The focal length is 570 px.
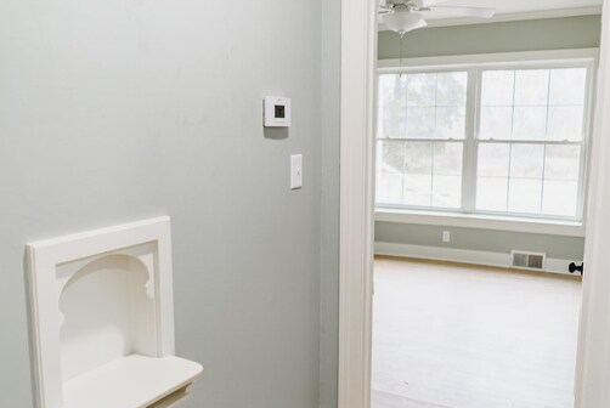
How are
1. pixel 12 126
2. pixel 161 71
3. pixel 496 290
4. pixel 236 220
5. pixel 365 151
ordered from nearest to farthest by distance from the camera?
pixel 12 126
pixel 161 71
pixel 236 220
pixel 365 151
pixel 496 290

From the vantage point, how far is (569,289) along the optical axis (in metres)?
5.01

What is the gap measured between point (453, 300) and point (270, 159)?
3322 millimetres

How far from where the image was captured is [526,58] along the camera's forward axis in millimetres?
5339

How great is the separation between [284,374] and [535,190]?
441 cm

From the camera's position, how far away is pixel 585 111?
531 centimetres

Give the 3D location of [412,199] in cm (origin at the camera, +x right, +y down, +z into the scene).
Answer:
(120, -5, 629)

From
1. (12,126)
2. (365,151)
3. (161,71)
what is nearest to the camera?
(12,126)

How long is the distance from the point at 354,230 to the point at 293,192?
28cm

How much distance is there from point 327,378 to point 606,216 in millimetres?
1187

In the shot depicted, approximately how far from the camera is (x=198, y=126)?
4.97ft

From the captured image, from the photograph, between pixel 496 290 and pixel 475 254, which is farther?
pixel 475 254

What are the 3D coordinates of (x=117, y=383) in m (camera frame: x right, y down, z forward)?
(-0.42, 0.41, 1.28)

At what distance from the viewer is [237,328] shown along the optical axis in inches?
68.9

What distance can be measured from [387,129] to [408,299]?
2.25 meters

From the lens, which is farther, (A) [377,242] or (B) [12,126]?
(A) [377,242]

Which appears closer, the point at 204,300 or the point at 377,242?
the point at 204,300

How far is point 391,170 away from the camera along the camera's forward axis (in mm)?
6340

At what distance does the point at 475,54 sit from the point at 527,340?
2980 mm

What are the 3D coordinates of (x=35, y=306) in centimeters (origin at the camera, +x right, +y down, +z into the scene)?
(-52, 20, 110)

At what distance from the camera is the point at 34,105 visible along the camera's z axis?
1.09 m

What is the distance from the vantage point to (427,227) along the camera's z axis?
609cm

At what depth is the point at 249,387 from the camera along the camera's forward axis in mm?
1835
